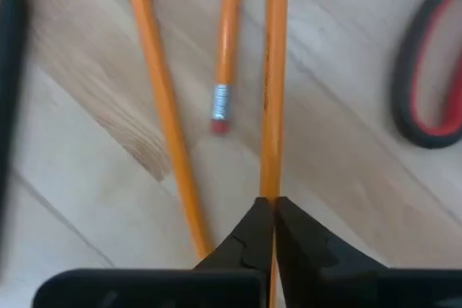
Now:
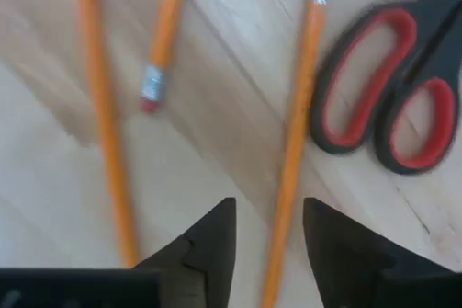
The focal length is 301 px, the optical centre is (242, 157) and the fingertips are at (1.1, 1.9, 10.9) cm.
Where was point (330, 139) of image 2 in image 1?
[424, 131]
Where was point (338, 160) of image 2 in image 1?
[438, 154]
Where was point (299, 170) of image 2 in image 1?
[391, 176]
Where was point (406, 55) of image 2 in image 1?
out of view
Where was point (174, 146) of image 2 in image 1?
[248, 166]
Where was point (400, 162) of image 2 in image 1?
out of view
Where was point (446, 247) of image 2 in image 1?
out of view
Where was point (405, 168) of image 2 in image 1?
out of view
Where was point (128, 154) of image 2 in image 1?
[202, 181]
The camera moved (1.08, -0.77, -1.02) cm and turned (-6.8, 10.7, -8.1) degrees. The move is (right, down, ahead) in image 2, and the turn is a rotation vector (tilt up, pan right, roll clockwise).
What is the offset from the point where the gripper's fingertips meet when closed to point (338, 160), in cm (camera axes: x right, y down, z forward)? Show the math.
Same point in image 1: (438, 154)
Lens distortion: small
Without the rotation = (438, 154) rotated by (6.8, -10.7, 8.1) degrees = (367, 142)
Shift in x = 367 − 338 = 29 px
Pixels from centre = 367 − 242 = 125 px
Depth = (focal length × move right − pixels from centre × move ahead) / shift = (301 × 1.08 − 125 × (-1.02)) / 29 = (325.08 − (-127.5)) / 29 = 452.58 / 29 = 15.6 cm
Right of the camera = (x − centre x) × depth / focal length = (338 − 242) × 15.6 / 301 = 5.0 cm
Down from the camera = (y − centre y) × depth / focal length = (160 − 157) × 15.6 / 301 = 0.2 cm
Offset = (right, down, depth) − fingertips = (5.0, 0.2, 15.6) − (1.1, 1.9, 10.9) = (3.9, -1.7, 4.7) cm
Is that point where the fingertips would close? no
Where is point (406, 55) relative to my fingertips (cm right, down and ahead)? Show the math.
Same point in image 1: out of view, so can't triangulate
Depth ≈ 13.3 cm
Right of the camera = (x − centre x) × depth / focal length = (406 − 242) × 13.3 / 301 = 7.2 cm
Down from the camera = (y − centre y) × depth / focal length = (55 − 157) × 13.3 / 301 = -4.5 cm
Offset = (right, down, depth) − fingertips = (7.2, -4.5, 13.3) − (1.1, 1.9, 10.9) = (6.1, -6.4, 2.4) cm
Is that point where the fingertips would close? no
